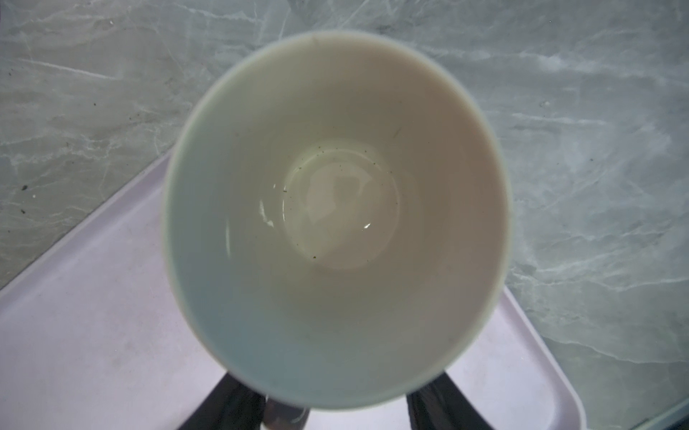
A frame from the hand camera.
Checking: how far is the spot at pixel 595,401 from the spot at pixel 182,105? In cm, please. Roughly is fine. -> 30 cm
If you stretched a string from the spot at pixel 621,278 straight to the spot at pixel 190,14, how long would it be? In cm, please. Roughly is fine. -> 30 cm
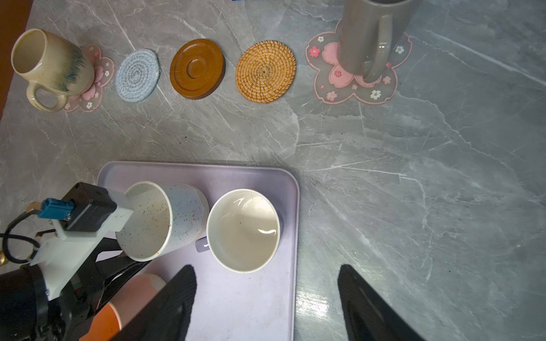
Checking: how far is the spot at pixel 217,141 from the spot at pixel 429,35? In cm, please. Roughly is fine. -> 36 cm
If you stretched a string from the spot at pixel 407,116 straight to the spot at pixel 405,79, how long would it be? In cm, please. Roughly is fine. -> 5 cm
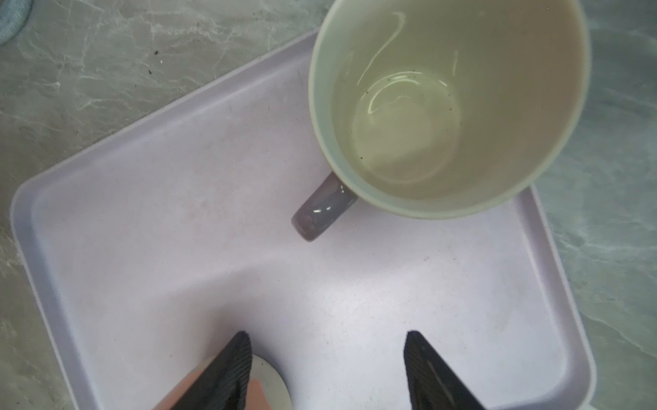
Checking: how far is the spot at pixel 388,326 from the spot at pixel 59,364? In cm, please. Roughly is fine. -> 28 cm
If you stretched a string from the spot at pixel 268,133 straight to the spot at pixel 313,208, how long would it be? In cm, please. Roughly is fine. -> 9 cm
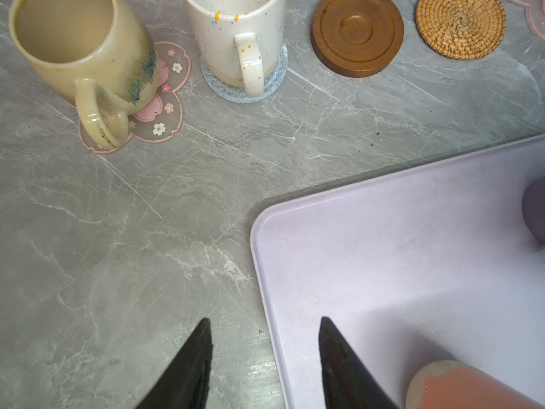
Checking: how far is the spot at pixel 170,111 from the spot at pixel 244,72? In cm, please. Roughly is fine. -> 13 cm
If you stretched a string from the spot at pixel 471,222 straight to the spot at pixel 215,96, how long would it be? In cm, please. Roughly is fine. -> 31 cm
